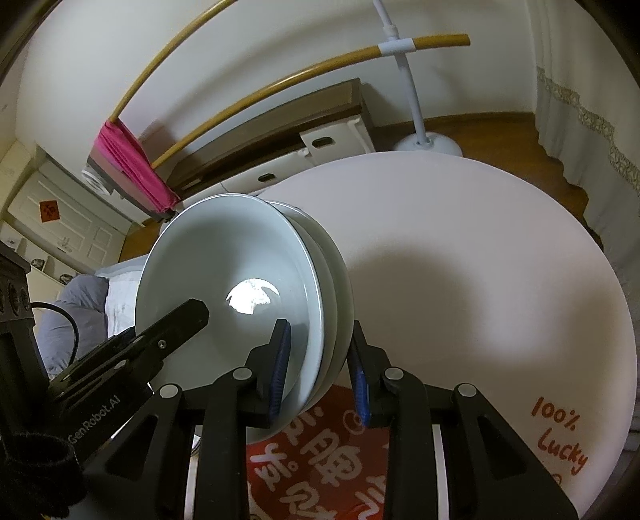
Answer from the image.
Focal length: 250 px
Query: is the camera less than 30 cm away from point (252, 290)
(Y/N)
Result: Y
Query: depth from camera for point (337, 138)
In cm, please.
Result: 98.5 cm from the camera.
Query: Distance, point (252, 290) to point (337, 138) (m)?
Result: Estimated: 1.017 m.
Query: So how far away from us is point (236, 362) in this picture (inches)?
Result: It's about 5.6 in away.
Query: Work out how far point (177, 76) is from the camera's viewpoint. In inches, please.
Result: Approximately 37.2 in.
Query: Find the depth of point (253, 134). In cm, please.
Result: The depth is 112.1 cm.
